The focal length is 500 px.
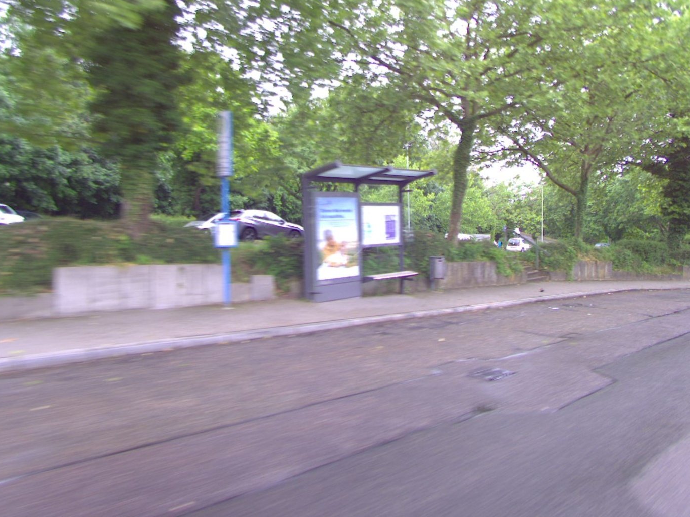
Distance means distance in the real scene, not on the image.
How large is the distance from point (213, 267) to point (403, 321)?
3767mm

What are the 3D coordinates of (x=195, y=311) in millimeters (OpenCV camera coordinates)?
(-2587, 882, 8682)

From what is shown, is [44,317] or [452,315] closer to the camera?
[44,317]

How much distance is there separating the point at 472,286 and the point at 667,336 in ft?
20.3

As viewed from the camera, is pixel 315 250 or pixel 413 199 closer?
pixel 315 250

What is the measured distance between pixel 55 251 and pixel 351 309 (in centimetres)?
521

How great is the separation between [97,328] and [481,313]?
294 inches

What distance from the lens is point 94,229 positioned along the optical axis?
28.1 feet

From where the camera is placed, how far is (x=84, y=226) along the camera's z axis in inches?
329

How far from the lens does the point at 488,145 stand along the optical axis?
2187 centimetres

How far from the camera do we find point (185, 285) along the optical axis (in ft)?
30.1

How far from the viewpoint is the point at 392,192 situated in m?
62.2

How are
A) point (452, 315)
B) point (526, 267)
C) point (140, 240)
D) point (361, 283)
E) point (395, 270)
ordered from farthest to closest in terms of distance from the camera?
point (526, 267), point (395, 270), point (361, 283), point (452, 315), point (140, 240)

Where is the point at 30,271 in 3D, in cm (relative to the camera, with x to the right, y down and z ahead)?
(-482, 20, 764)

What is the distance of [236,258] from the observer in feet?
36.9

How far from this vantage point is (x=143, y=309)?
8.57 m

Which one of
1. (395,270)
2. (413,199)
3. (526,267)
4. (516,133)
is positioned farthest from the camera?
(413,199)

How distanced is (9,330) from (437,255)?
10.4 m

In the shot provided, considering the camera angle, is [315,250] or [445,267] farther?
[445,267]

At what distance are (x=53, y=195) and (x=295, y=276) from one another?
3205cm

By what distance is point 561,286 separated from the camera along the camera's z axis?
16.1m

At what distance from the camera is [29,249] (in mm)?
7731

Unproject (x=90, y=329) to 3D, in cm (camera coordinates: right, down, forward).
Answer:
(-359, 96, 707)
